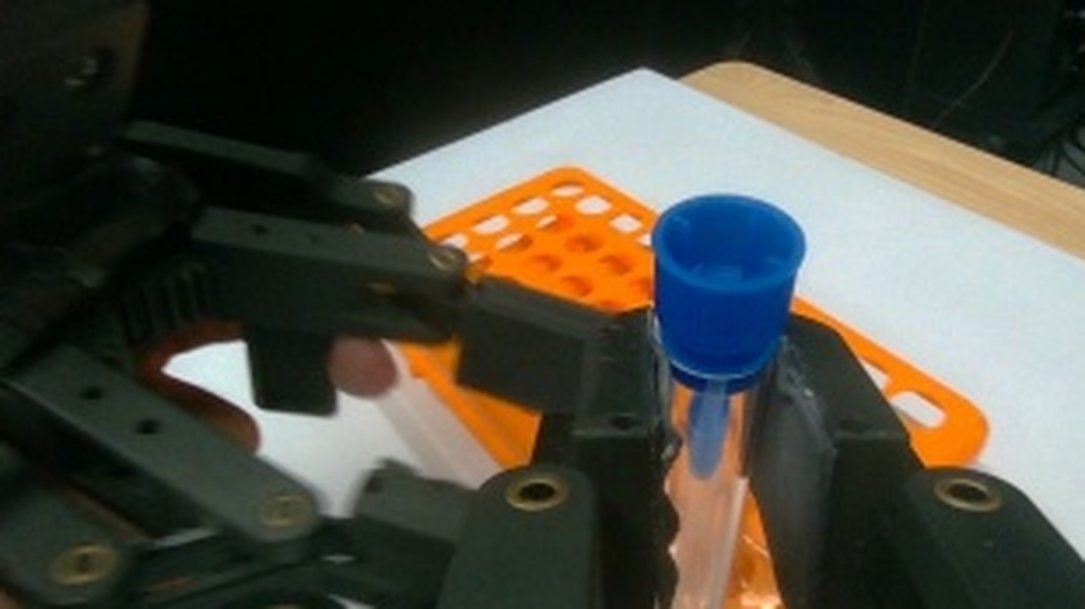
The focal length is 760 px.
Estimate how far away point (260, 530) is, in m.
0.092
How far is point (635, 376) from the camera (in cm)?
8.2
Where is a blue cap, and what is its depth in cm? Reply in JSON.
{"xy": [729, 292], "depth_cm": 6.8}
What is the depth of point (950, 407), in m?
0.249
